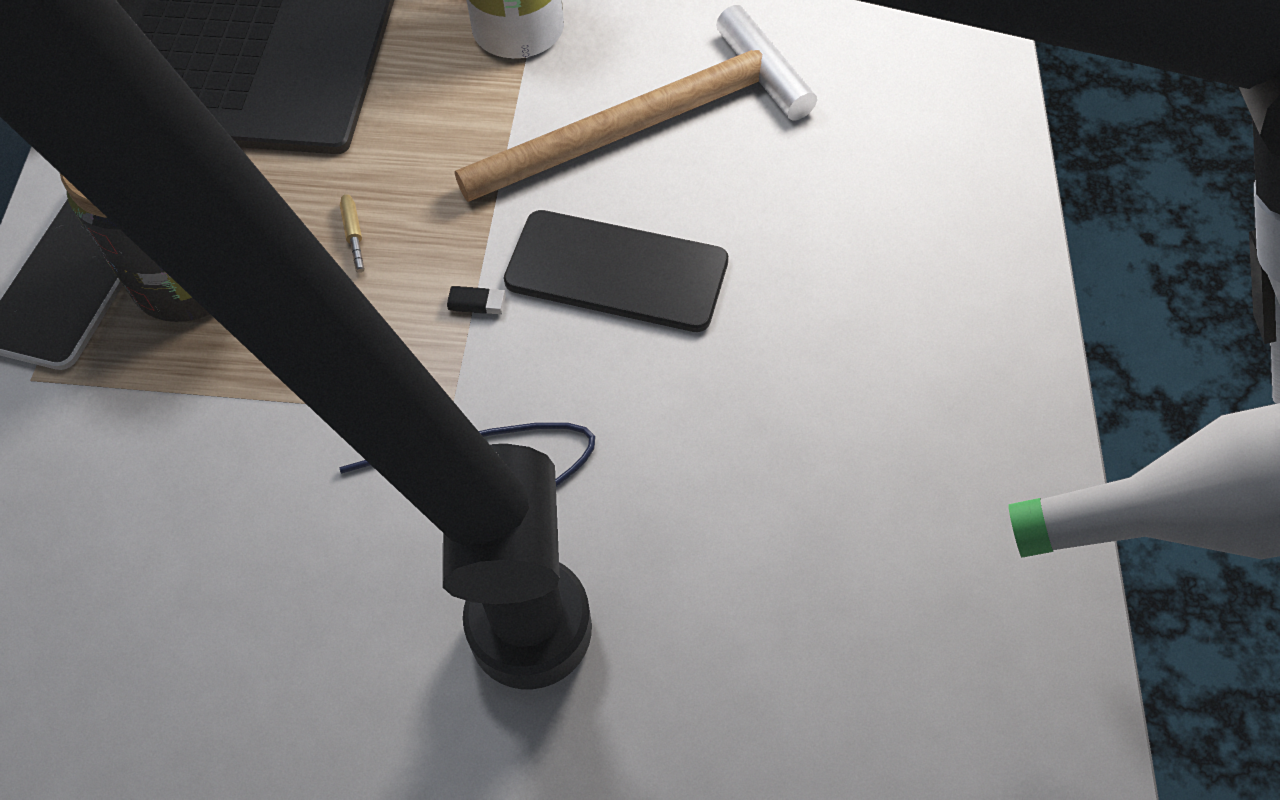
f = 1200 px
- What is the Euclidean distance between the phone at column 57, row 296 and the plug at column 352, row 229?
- approx. 21.2 cm
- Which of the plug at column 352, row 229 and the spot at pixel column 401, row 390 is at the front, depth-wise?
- the spot at pixel column 401, row 390
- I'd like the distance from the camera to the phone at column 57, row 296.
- approx. 85.6 cm
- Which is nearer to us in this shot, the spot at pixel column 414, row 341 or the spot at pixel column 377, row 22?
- the spot at pixel column 414, row 341
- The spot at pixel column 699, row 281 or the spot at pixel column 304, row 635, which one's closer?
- the spot at pixel column 304, row 635
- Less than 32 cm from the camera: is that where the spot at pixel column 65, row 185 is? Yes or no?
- no
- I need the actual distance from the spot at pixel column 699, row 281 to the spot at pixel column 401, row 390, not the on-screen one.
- approx. 42.1 cm
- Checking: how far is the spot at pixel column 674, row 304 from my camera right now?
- approx. 84.2 cm
